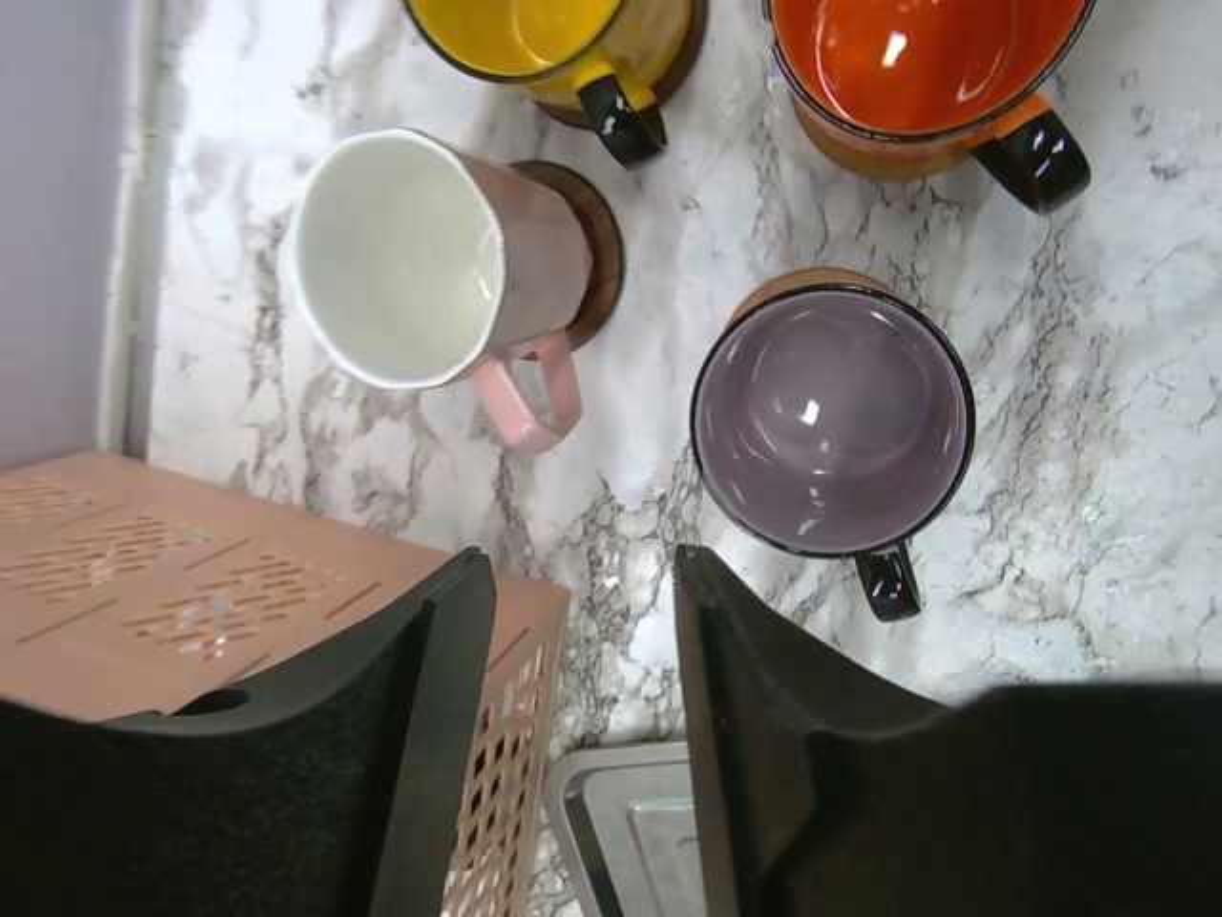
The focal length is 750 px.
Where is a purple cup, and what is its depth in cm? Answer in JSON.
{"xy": [833, 411], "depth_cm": 31.8}
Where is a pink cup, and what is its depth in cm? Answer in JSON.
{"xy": [440, 266], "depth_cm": 28.9}
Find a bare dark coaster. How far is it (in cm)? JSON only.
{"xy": [592, 209], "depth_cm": 33.2}
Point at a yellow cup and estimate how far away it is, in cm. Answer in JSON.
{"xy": [583, 56], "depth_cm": 23.7}
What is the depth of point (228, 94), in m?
0.38
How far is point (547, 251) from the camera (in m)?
0.27
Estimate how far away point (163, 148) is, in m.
0.41
